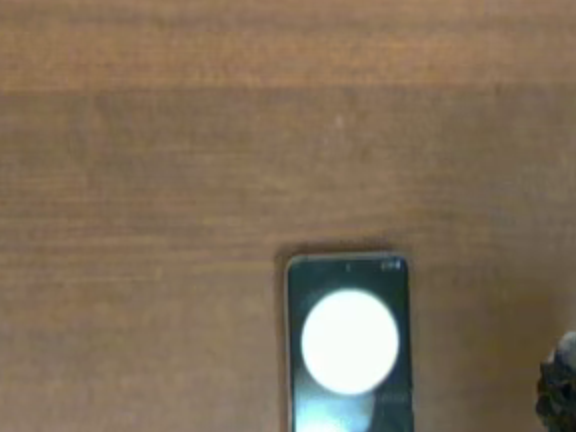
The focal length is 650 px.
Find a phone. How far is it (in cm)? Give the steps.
Pixel: (351, 419)
Edge pixels: (289, 376), (411, 373)
Apparent span = √((411 − 289)² + (376 − 373)²) = 122 px
Actual span ≈ 7.1 cm
Distance from the camera = focal length × actual span / apparent span = 650 × 7.1 / 122 = 37.8 cm
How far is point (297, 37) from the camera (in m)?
0.386
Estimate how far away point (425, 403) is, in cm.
37.3
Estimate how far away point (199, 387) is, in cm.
35.2
